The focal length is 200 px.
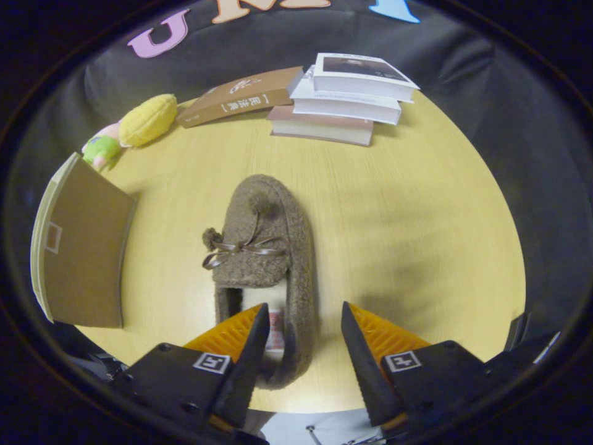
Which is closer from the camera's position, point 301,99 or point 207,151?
point 301,99

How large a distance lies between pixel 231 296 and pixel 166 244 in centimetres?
14.9

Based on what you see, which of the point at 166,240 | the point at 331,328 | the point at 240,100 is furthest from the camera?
the point at 240,100

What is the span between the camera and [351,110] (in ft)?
0.887

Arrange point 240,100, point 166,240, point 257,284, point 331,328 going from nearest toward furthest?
point 257,284 → point 331,328 → point 166,240 → point 240,100

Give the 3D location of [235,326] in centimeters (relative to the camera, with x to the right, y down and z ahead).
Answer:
(-3.9, 7.2, 10.5)

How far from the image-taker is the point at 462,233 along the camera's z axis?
8.18 inches

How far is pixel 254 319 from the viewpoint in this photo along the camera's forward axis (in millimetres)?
117

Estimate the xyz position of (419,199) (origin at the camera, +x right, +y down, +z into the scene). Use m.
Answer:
(0.167, -0.038, 0.240)

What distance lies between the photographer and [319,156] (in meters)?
0.295

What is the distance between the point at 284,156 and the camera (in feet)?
0.991

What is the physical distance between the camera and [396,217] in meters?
0.231

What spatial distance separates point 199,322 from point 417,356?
0.230 m

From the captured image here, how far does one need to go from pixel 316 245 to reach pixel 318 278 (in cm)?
4.4

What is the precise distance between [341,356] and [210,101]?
56.2cm

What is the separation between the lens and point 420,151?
0.286 meters

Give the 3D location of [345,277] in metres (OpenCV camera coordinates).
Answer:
(0.052, 0.067, 0.205)

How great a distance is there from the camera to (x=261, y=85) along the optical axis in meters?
0.313

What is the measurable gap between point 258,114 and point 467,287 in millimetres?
509

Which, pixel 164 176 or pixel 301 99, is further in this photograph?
pixel 164 176

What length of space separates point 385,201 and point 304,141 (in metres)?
0.178

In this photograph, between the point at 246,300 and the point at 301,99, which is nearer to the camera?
the point at 246,300

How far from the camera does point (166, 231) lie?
0.860 ft
